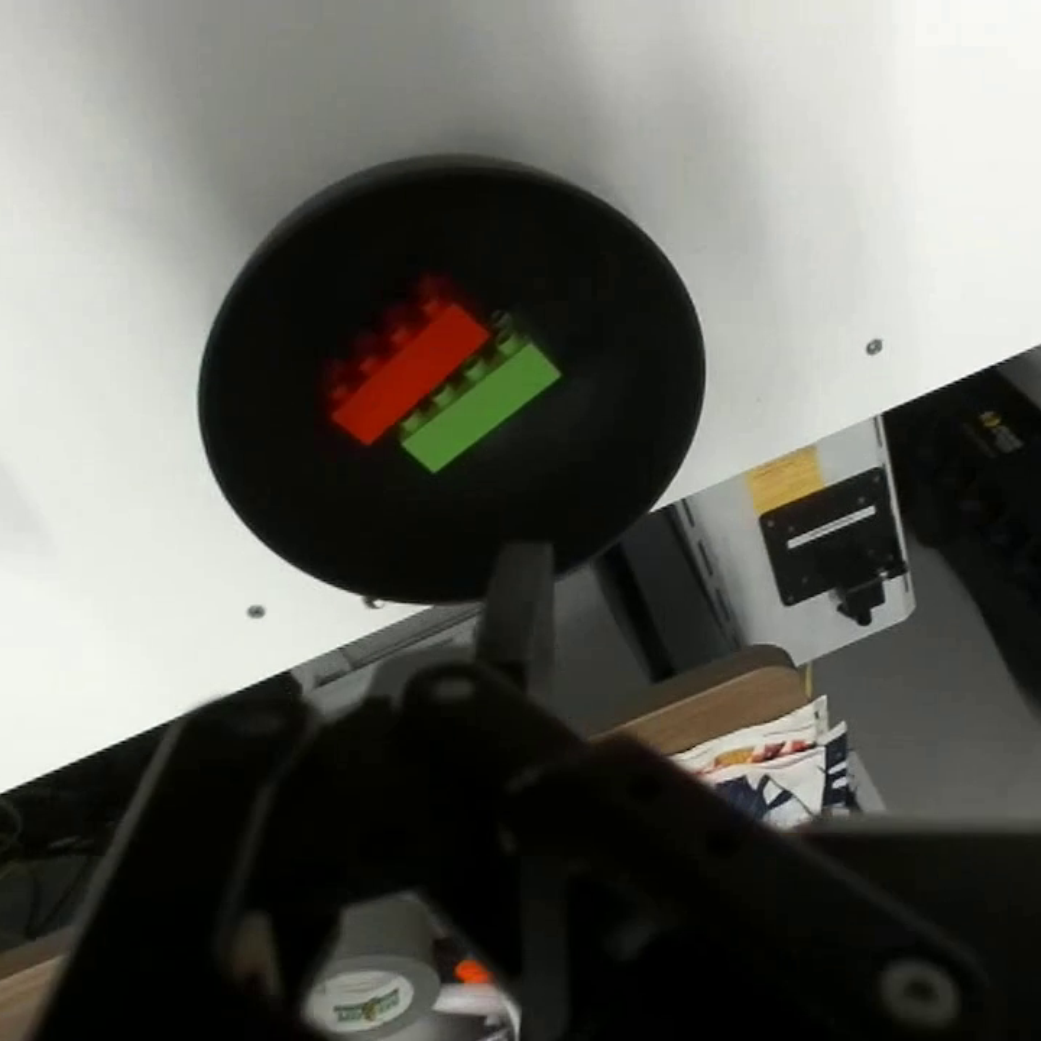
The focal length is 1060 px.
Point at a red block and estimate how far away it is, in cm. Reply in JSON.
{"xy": [409, 359], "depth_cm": 37.5}
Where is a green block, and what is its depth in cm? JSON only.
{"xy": [493, 399], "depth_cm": 39.8}
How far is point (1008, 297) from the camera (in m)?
0.48
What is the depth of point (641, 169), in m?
0.39
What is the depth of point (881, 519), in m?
1.14
